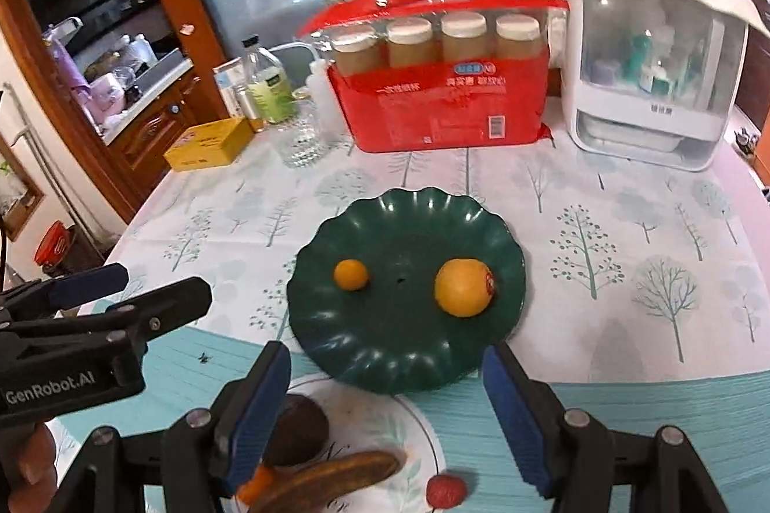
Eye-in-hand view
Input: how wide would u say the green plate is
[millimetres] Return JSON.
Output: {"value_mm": 238}
